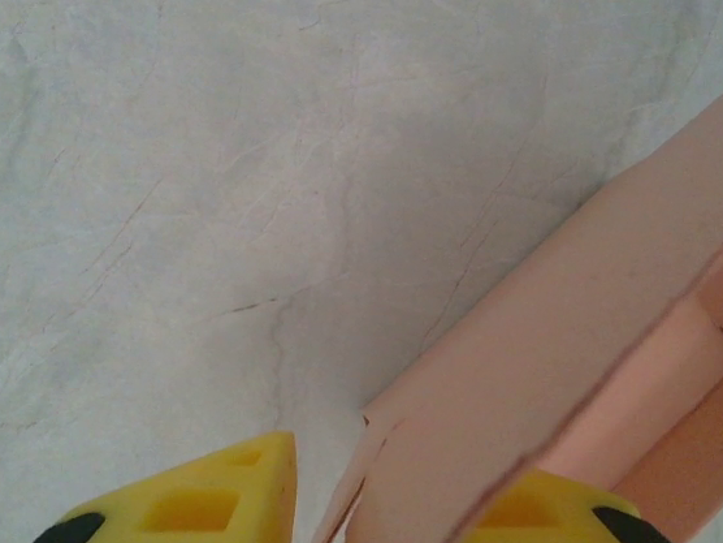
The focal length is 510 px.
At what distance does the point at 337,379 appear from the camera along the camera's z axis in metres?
0.210

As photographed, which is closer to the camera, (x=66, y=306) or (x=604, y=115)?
(x=66, y=306)

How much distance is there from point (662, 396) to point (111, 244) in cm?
23.6

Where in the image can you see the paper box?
[584,328]

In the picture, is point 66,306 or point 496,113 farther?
point 496,113

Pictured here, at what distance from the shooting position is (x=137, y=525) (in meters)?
0.060

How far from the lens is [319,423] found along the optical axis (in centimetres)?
20.7

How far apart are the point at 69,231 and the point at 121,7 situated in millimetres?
94

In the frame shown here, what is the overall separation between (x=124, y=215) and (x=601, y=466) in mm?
221

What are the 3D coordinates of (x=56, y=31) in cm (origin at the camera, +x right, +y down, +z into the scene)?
(-12.2, -9.6, 19.7)

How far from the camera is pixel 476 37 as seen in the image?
228 millimetres

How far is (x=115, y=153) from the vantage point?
19.9 cm

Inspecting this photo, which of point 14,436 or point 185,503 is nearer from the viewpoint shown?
point 185,503

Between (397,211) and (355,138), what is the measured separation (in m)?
0.036

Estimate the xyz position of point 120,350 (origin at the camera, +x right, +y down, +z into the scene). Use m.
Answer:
(-0.094, 0.031, 0.196)

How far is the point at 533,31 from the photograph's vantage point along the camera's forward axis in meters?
0.233

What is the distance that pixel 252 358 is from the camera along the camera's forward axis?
0.204m

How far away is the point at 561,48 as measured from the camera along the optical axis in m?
0.235
